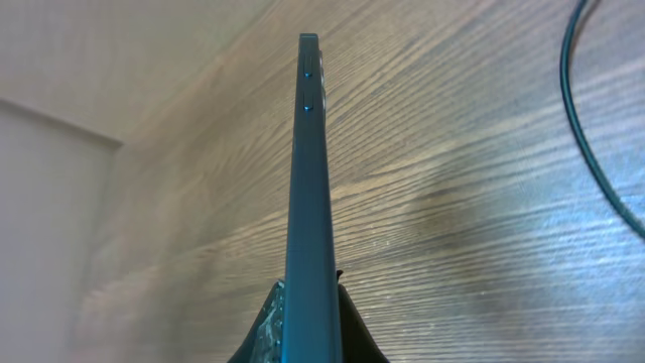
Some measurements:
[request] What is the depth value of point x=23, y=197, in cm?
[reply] 71.8cm
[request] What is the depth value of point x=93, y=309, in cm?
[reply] 65.8cm
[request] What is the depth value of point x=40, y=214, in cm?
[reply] 72.9cm
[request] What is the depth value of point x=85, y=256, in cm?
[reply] 76.0cm
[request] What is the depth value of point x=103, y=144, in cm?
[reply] 85.1cm
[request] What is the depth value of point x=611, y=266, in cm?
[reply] 17.9cm
